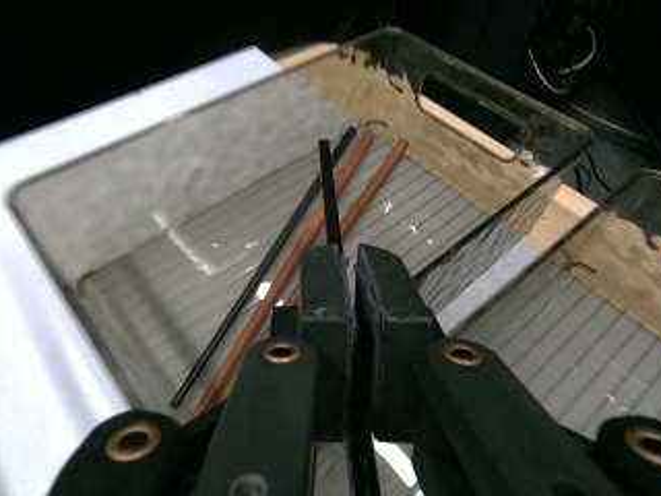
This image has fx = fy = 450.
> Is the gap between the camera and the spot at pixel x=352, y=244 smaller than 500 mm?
Yes
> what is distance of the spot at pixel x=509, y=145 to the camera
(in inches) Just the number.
11.4
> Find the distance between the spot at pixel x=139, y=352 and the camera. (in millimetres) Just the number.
232
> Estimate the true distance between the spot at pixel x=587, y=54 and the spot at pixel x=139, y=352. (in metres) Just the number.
1.504
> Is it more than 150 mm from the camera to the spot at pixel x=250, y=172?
Yes
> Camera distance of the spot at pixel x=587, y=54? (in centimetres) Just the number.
132.6
